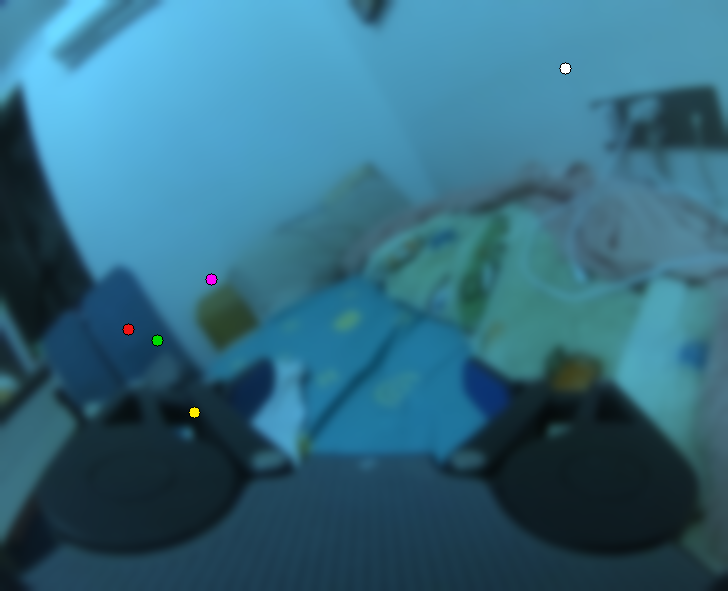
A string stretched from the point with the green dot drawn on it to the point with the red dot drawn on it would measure 16 centimetres.
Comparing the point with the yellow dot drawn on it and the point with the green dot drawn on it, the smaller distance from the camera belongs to the point with the yellow dot drawn on it.
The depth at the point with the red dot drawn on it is 123 centimetres.
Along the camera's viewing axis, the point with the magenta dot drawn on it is 130 centimetres out.
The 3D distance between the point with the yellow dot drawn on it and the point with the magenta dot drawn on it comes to 137 centimetres.
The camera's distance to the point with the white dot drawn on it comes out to 42 centimetres.
